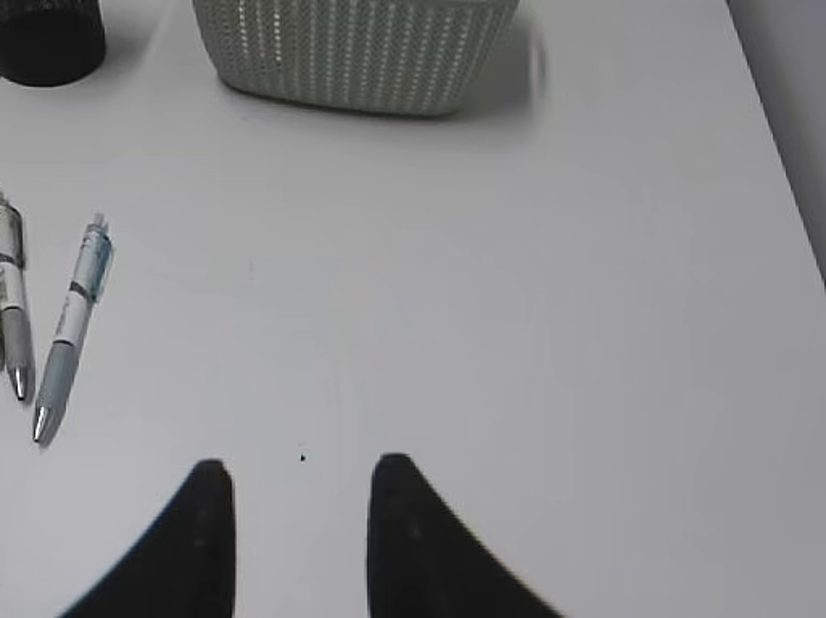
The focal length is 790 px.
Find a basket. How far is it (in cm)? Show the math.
Position in the image: (351, 49)
Edge pixels: (210, 59), (487, 59)
Size in pixels = 487 − 210 = 277 px
Actual size ≈ 16.8 cm
Distance = focal length × actual size ÷ size in pixels = 790 × 16.8 ÷ 277 = 47.9 cm
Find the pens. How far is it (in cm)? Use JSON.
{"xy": [71, 322], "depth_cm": 39.1}
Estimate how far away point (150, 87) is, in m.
0.51
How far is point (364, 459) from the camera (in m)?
0.36
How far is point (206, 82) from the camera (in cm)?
51.1
